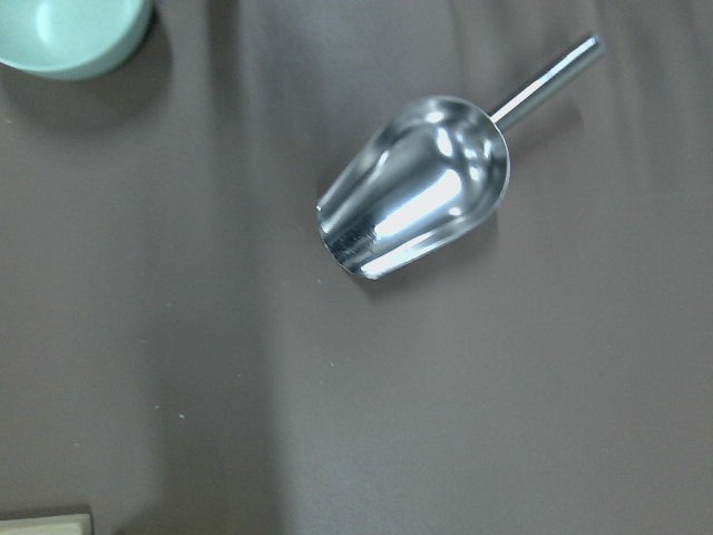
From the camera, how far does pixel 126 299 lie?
0.388m

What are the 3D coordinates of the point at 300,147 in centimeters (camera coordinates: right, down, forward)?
(-4.5, -9.2, 40.2)

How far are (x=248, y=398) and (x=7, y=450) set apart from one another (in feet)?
0.591

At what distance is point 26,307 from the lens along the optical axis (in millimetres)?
386

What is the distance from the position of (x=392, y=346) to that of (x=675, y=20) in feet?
1.155

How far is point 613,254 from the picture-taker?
402 millimetres

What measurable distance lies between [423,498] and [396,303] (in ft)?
0.479

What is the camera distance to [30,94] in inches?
15.74

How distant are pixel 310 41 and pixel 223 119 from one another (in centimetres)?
9.3

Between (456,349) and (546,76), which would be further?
(456,349)

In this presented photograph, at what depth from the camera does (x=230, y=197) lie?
397 millimetres

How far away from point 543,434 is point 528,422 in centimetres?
1.4

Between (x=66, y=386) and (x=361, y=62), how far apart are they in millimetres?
334

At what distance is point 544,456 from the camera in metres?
0.388

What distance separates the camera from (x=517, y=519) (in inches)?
15.10

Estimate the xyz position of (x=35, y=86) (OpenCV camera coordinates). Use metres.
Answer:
(-0.252, -0.140, 0.400)

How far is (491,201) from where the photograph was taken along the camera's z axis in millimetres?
365

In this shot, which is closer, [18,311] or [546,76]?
[546,76]

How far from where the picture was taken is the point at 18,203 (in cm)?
39.2

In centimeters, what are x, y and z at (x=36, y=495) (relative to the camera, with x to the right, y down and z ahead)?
(-23.5, 16.8, 37.4)

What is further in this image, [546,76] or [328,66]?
[328,66]
